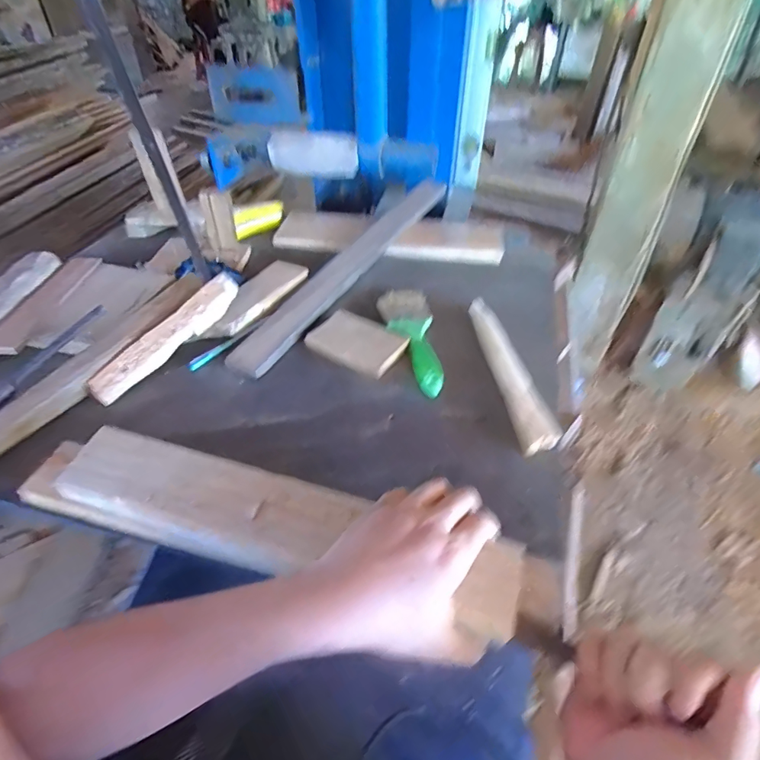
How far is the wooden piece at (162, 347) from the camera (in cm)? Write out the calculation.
Opposite edges: (94, 398), (236, 282)
True span: about 23.5 cm
Span in pixels = sqrt((236 - 94)^2 + (398 - 282)^2) = 183 px
Focal length: about 450 px
Distance = focal length * true span / span in pixels = 450 * 23.5 / 183 = 57.8 cm
